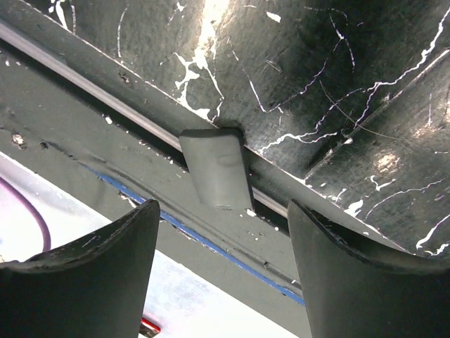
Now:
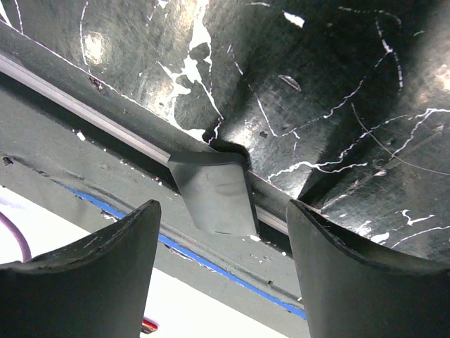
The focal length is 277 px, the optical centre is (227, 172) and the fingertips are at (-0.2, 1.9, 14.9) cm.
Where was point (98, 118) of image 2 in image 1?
[123, 108]
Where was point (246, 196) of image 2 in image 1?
[242, 167]
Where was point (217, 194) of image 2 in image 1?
[218, 166]
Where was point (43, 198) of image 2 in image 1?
[68, 182]
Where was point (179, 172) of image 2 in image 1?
[188, 146]
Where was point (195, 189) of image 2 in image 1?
[200, 161]
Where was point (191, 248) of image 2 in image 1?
[195, 228]
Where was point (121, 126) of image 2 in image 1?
[141, 115]
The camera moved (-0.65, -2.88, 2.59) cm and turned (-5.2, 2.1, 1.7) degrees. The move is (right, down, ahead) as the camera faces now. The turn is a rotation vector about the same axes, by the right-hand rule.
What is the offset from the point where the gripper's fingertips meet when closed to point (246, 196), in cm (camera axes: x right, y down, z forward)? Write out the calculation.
Same point in image 1: (242, 167)
Lens distortion: small
With the camera's turn undone = (242, 167) rotated by (5.2, -2.1, -1.7) degrees = (231, 141)
Disparity in y = 141 - 196 = -55 px
Pixels from centre = 141 - 172 = -31 px
Depth = (focal length * move down - pixels from centre * move ahead) / disparity = (277 * (-2.88) - (-31) * 2.59) / (-55) = (-797.76 - (-80.29)) / (-55) = -717.47 / (-55) = 13.0 cm
Right of the camera = (x - centre x) * depth / focal length = (246 - 227) * 13.0 / 277 = 0.9 cm
Down from the camera = (y - centre y) * depth / focal length = (196 - 172) * 13.0 / 277 = 1.1 cm
Offset = (right, down, depth) - fingertips = (0.9, 1.1, 13.0) - (-0.2, 1.9, 14.9) = (1.1, -0.8, -1.9) cm
Between the fingers? no
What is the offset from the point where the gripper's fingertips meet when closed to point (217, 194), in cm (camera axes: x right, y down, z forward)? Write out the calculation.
Same point in image 1: (218, 166)
Lens distortion: small
With the camera's turn undone = (218, 166) rotated by (5.2, -2.1, -1.7) degrees = (207, 141)
Disparity in y = 141 - 194 = -53 px
Pixels from centre = 141 - 172 = -31 px
Depth = (focal length * move down - pixels from centre * move ahead) / disparity = (277 * (-2.88) - (-31) * 2.59) / (-53) = (-797.76 - (-80.29)) / (-53) = -717.47 / (-53) = 13.5 cm
Right of the camera = (x - centre x) * depth / focal length = (217 - 227) * 13.5 / 277 = -0.5 cm
Down from the camera = (y - centre y) * depth / focal length = (194 - 172) * 13.5 / 277 = 1.1 cm
Offset = (right, down, depth) - fingertips = (-0.5, 1.1, 13.5) - (-0.2, 1.9, 14.9) = (-0.3, -0.8, -1.4) cm
Between the fingers? maybe
